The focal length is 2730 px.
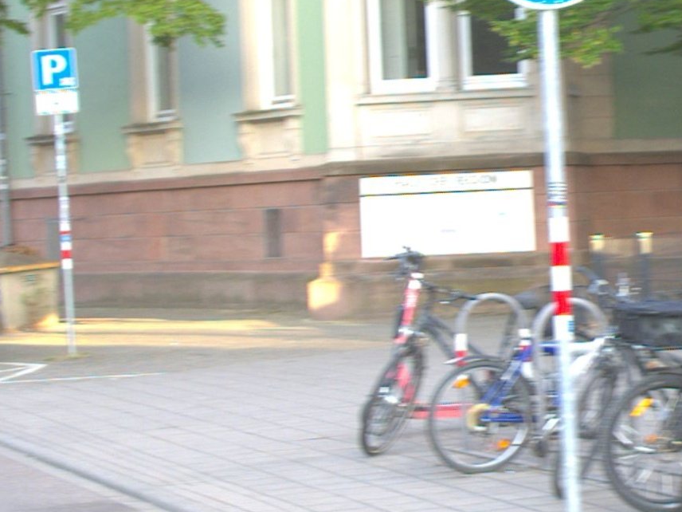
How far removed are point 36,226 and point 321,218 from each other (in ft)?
29.0

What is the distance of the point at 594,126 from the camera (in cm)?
3164

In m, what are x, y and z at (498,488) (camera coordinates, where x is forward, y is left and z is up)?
(15.10, -0.87, -1.28)

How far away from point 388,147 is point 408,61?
121cm

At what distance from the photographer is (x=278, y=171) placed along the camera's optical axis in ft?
118

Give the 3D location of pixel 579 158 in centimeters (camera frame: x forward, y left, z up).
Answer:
(3148, -275, 112)

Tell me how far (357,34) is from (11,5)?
7357 mm

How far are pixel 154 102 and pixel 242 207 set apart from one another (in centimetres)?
314

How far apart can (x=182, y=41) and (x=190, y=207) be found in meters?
4.07

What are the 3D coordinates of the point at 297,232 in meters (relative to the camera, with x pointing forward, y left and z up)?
(35.64, 0.57, 0.30)

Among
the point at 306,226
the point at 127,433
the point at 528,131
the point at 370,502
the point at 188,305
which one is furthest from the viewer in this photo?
the point at 188,305

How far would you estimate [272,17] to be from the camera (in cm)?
3596

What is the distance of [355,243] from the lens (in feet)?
105

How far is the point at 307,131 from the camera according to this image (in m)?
35.3

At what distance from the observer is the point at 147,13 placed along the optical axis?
1331 inches

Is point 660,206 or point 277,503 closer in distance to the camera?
point 277,503

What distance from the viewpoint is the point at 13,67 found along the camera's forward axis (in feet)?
142

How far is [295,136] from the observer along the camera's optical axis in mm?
35633

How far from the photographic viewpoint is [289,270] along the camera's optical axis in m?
35.7

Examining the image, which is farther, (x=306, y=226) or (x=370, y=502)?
(x=306, y=226)

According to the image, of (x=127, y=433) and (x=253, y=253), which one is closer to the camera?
(x=127, y=433)

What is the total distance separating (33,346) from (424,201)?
15.8 ft

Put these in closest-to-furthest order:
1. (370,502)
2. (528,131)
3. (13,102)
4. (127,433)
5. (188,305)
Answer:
(370,502) → (127,433) → (528,131) → (188,305) → (13,102)
